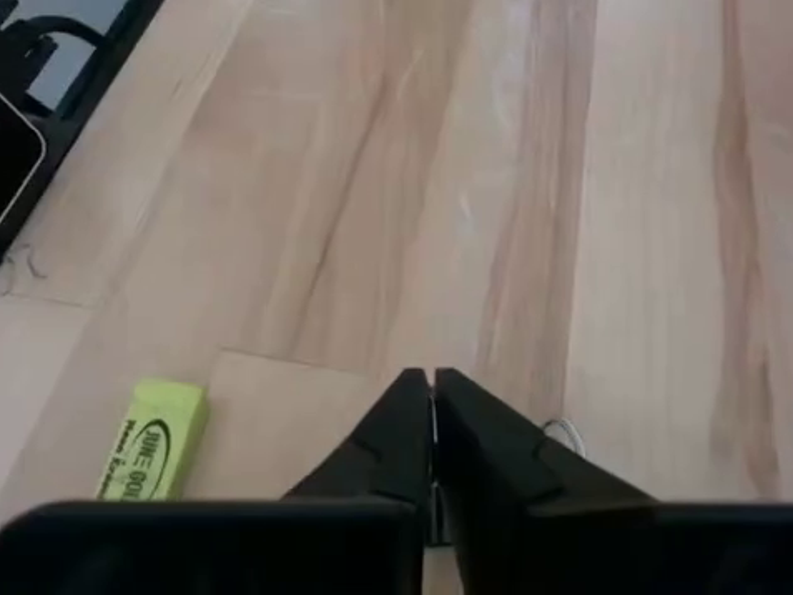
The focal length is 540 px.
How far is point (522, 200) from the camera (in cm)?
16.3
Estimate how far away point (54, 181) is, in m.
0.192
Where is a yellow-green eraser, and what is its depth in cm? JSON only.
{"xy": [163, 426], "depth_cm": 13.7}
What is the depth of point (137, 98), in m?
0.206
